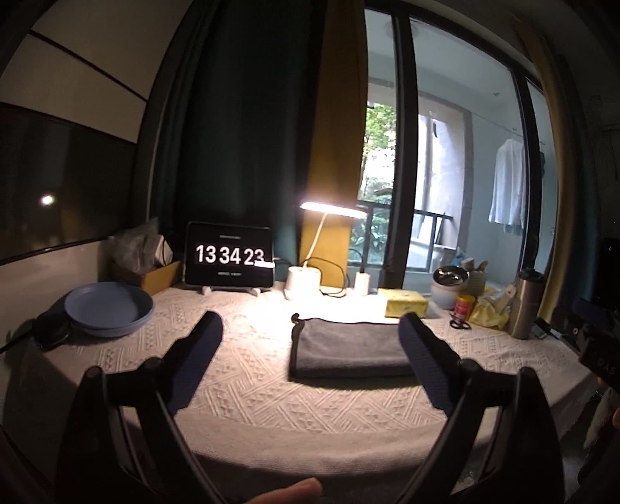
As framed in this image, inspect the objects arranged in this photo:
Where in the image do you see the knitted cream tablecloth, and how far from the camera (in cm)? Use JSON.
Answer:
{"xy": [248, 392], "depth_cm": 26.1}

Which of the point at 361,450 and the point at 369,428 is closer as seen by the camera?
the point at 361,450

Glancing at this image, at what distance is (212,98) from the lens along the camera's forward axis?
0.571m

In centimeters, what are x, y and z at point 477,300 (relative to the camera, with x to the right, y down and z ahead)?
(46.8, 13.7, 52.0)

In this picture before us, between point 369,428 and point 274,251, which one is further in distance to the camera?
point 274,251

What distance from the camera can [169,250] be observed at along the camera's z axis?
53.3 centimetres

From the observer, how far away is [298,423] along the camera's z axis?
0.218 m

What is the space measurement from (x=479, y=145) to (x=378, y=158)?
1212 millimetres

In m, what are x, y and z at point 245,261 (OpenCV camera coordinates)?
(-0.169, 0.031, 0.634)

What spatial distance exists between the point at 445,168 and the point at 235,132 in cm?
262.4

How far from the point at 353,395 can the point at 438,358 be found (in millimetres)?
258

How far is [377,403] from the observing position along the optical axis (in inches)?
10.16

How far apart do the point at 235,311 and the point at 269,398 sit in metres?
0.263

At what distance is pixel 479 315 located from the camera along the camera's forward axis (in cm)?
49.0

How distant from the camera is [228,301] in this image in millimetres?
537

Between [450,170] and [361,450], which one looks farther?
[450,170]

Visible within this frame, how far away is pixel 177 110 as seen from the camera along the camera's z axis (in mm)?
541

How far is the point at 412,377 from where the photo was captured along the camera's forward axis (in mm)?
311
